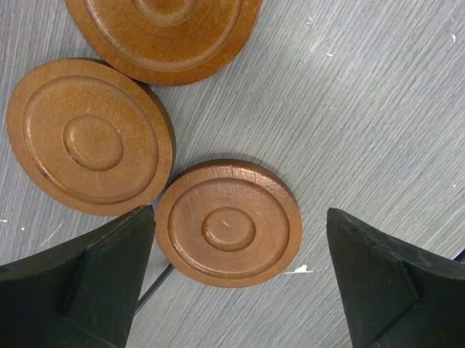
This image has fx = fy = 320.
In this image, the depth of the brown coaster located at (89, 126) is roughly 208 mm.
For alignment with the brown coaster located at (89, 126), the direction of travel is left.
